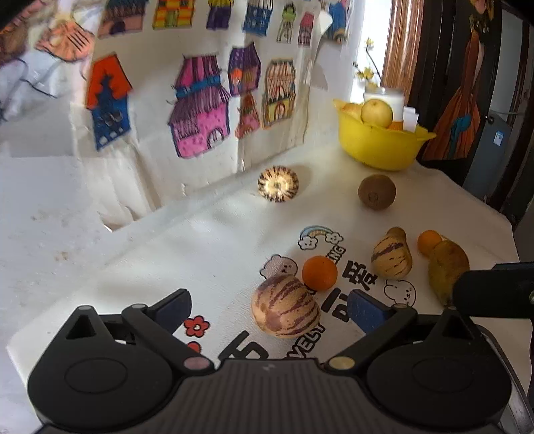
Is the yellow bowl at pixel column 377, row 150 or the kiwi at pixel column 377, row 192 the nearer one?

the kiwi

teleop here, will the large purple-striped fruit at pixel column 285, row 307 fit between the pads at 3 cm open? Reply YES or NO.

NO

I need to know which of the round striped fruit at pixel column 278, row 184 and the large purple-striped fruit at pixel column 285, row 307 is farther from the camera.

the round striped fruit

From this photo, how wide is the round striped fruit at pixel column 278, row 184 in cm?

5.2 cm

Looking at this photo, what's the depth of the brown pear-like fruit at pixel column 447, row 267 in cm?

20.9 cm

